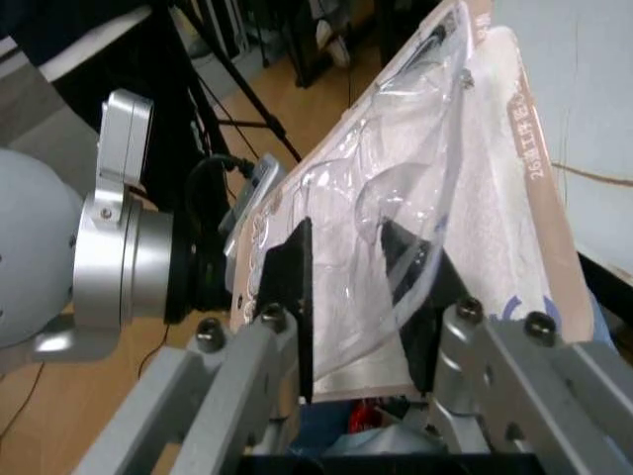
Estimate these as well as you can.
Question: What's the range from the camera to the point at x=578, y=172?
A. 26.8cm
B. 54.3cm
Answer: A.

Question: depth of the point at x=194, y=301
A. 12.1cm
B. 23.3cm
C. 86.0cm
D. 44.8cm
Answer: B.

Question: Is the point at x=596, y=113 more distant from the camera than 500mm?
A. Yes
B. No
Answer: B.

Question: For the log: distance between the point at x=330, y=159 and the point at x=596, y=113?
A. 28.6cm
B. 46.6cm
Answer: A.

